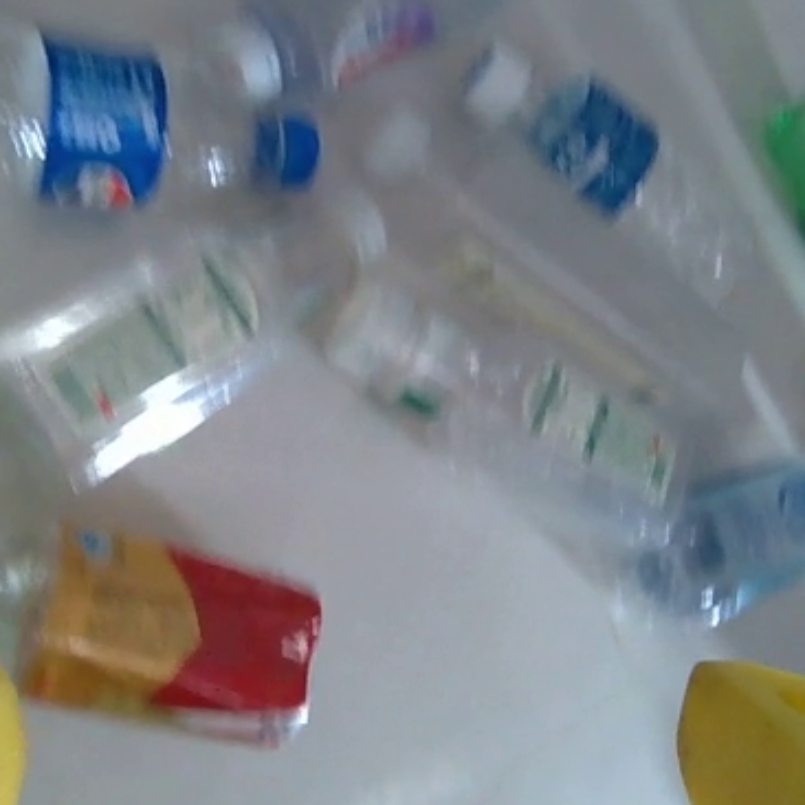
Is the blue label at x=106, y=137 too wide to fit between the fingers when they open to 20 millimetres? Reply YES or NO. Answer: YES
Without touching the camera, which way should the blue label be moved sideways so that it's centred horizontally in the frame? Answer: right
